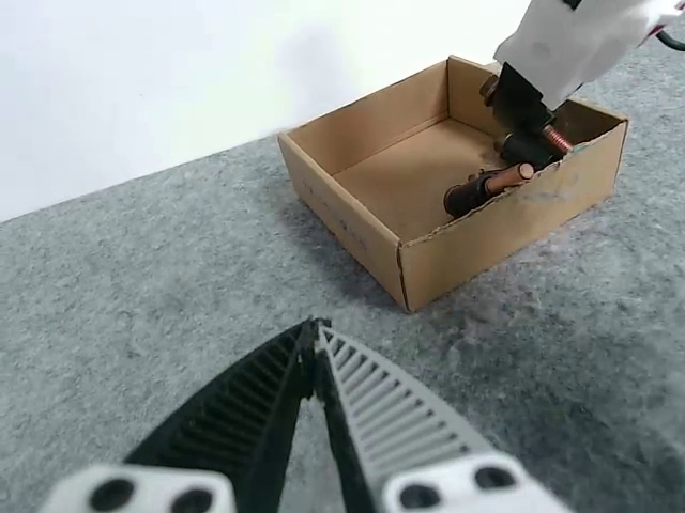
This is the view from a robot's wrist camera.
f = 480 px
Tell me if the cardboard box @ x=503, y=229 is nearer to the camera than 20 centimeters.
No
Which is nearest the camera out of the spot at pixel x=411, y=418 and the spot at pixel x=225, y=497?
spot at pixel x=225, y=497
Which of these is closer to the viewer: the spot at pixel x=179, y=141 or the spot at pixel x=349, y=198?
spot at pixel x=349, y=198
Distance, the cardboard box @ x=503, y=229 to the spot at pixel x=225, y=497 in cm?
21.5
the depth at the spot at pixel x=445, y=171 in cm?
34.1
